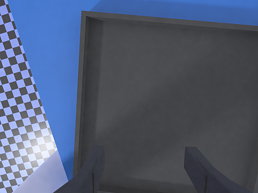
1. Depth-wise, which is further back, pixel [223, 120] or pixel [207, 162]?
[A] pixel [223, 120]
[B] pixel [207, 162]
[A]
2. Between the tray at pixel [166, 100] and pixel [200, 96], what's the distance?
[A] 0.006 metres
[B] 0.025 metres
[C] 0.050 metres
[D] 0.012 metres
[C]
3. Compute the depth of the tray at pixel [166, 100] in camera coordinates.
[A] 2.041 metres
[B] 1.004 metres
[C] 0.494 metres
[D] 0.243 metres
[D]
